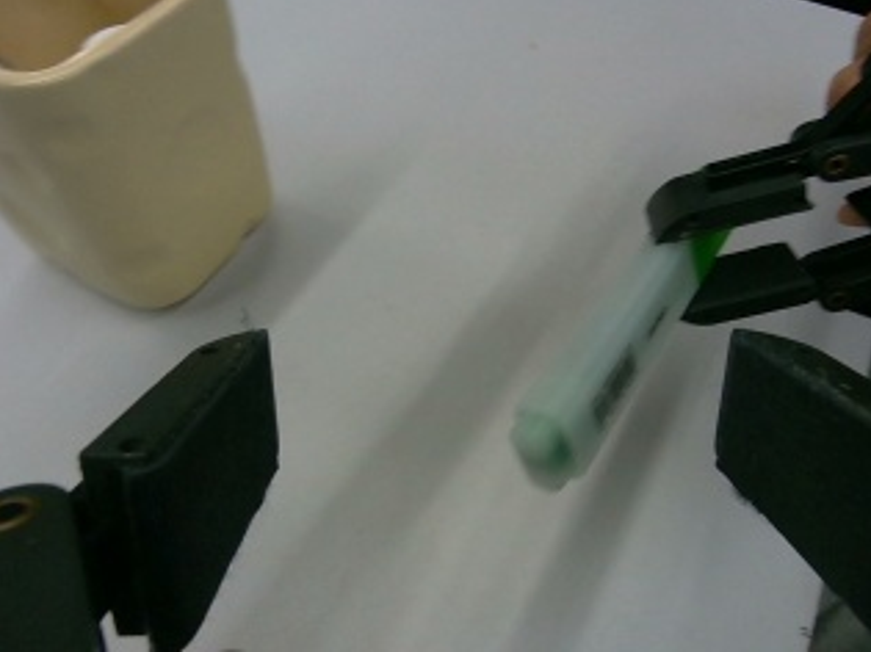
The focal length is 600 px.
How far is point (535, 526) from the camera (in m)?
0.21
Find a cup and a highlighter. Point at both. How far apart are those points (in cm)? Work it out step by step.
Cup: pixel (92, 142), depth: about 16.9 cm
Highlighter: pixel (606, 374), depth: about 14.8 cm
Offset in the image plane: about 15.4 cm
Depth offset = 16.9 - 14.8 = 2.1 cm
Distance = sqrt(offset in the image plane^2 + depth offset^2) = sqrt(15.4^2 + 2.1^2) = 15.5 cm
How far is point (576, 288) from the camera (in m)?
0.27
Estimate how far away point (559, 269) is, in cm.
27.3
